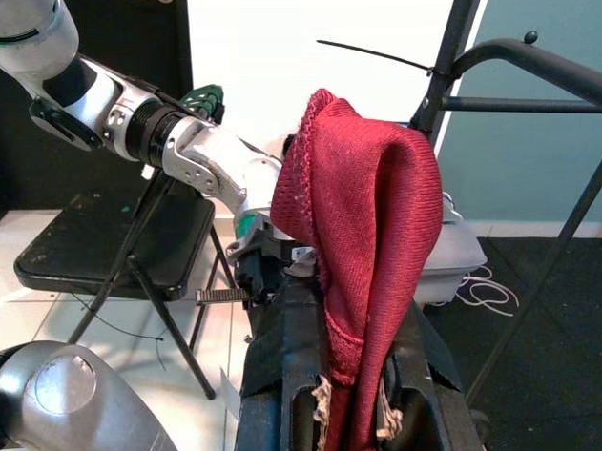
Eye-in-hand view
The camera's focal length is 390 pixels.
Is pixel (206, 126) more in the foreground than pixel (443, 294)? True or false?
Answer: true
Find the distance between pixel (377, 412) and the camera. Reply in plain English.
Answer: Pixel (377, 412) lies at roughly 66 millimeters from the camera.
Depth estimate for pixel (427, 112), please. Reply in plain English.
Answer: The depth of pixel (427, 112) is 421 millimeters.
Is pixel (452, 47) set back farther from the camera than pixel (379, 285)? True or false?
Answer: true
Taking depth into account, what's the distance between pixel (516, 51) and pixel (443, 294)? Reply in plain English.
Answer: The segment joining pixel (516, 51) and pixel (443, 294) has a length of 821 millimeters.
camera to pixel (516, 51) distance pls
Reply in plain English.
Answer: The z-distance from the camera to pixel (516, 51) is 312 millimeters.
